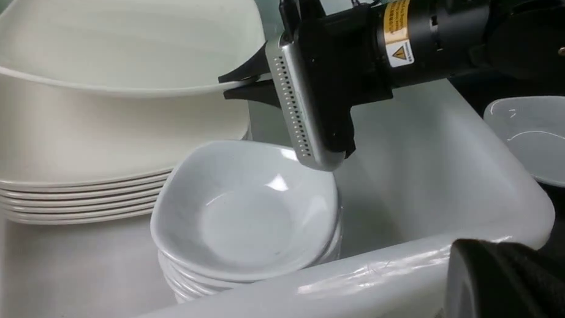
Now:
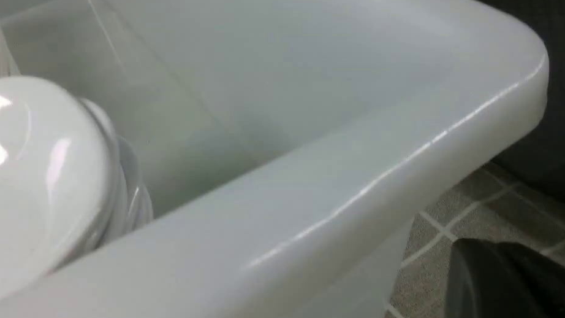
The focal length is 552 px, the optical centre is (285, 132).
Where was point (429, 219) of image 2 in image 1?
hidden
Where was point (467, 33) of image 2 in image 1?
[522, 195]
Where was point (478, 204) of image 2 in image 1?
hidden
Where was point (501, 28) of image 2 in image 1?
[538, 198]
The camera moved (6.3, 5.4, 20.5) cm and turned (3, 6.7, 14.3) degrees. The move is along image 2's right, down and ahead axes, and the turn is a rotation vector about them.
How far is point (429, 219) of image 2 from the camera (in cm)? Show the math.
In image 1: hidden, so can't triangulate
Estimated depth: about 28.0 cm
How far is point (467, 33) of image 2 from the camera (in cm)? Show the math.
In image 1: (522, 195)
Lens distortion: small
Corrected for the turn = (522, 195) rotated by (-3, -6.7, -14.3) degrees = (462, 170)
Shift in y = 170 - 33 = 137 px
Pixels from centre = 170 - 132 = 38 px
Depth = (focal length * move down - pixels from centre * move ahead) / shift = (552 * 5.4 - 38 * 20.5) / 137 = (2980.8 - 779) / 137 = 2201.8 / 137 = 16.1 cm
